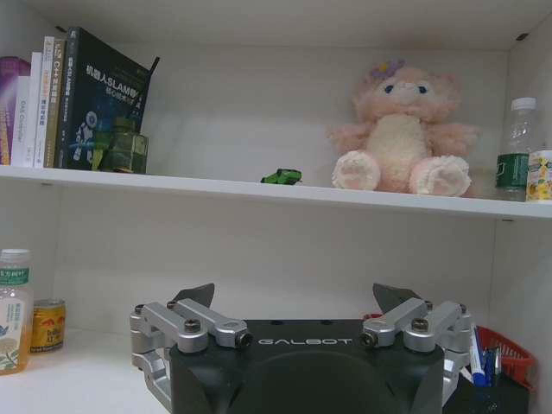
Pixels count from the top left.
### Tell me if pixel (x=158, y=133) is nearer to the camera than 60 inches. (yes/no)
Yes.

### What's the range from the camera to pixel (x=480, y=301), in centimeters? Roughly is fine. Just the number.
67

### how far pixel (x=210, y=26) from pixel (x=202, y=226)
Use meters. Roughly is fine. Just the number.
0.41

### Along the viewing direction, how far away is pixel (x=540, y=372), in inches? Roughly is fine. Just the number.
20

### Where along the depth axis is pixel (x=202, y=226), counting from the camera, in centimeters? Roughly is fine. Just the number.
75

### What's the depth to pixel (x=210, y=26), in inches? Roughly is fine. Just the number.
27

